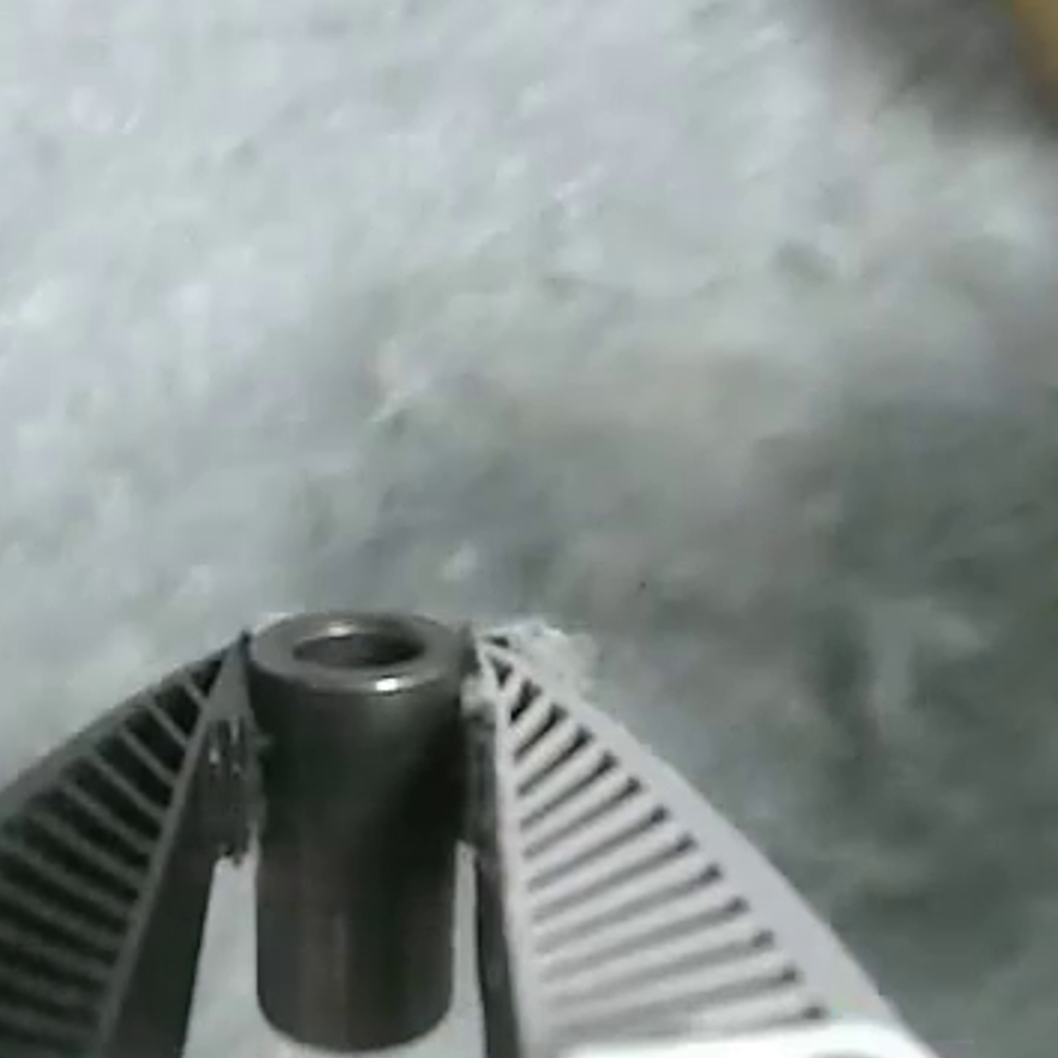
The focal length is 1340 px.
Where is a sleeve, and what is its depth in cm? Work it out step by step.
Pixel: (354, 832)
Edges: (357, 614), (357, 1050)
Span in pixels = 1050 - 614 = 436 px
True span ≈ 4.1 cm
Distance from the camera = focal length · true span / span in pixels = 1340 · 4.1 / 436 = 12.6 cm
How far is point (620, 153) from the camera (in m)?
0.243
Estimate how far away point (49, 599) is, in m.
0.218
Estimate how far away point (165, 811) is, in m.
0.108
